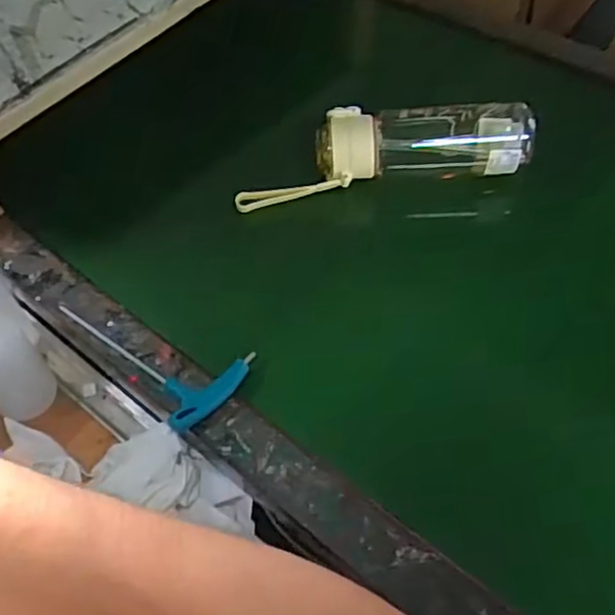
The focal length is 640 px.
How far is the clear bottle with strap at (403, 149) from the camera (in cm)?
69.7
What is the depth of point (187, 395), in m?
0.587
